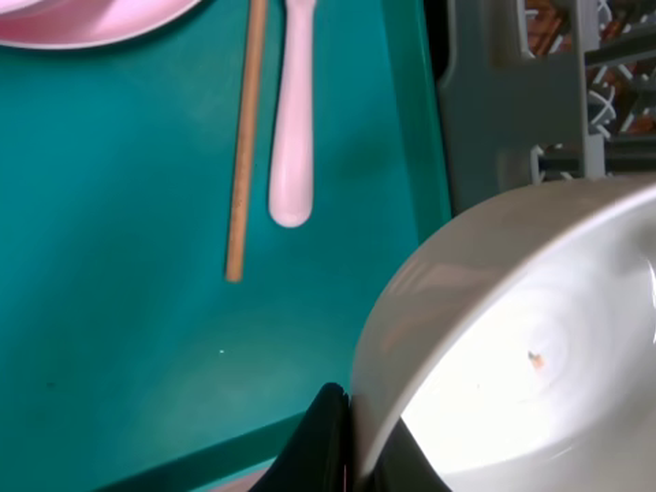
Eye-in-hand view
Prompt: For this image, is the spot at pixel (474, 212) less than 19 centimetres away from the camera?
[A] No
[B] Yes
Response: B

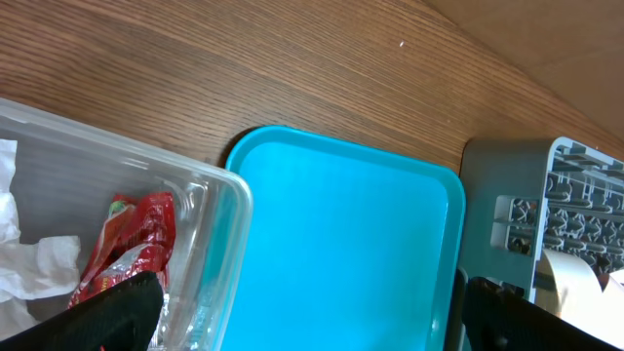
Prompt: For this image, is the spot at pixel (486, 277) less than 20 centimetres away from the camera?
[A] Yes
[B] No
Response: B

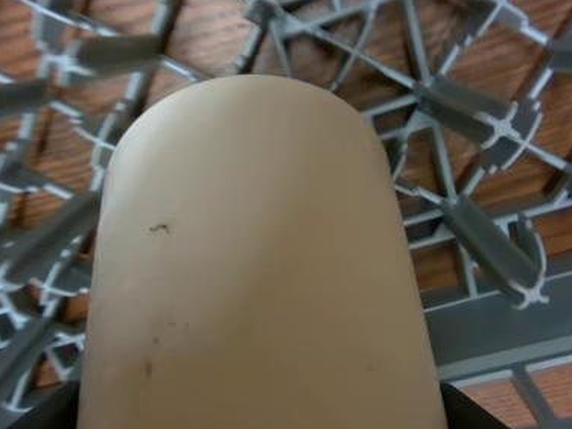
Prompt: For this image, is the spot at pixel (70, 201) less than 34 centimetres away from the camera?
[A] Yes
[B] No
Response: A

